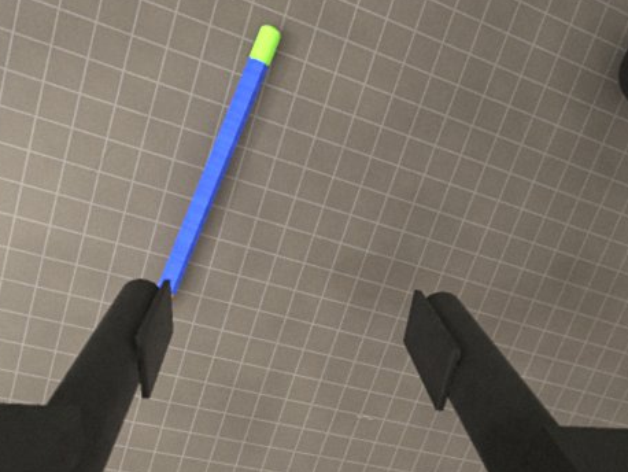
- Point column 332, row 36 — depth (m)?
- 0.185 m.
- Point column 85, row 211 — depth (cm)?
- 17.1 cm.
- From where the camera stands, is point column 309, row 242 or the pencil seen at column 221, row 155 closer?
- The pencil seen at column 221, row 155.
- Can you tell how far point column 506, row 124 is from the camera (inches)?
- 8.5 in.
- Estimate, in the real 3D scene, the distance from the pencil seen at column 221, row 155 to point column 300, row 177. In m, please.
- 0.039 m.
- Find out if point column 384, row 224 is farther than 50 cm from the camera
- No.
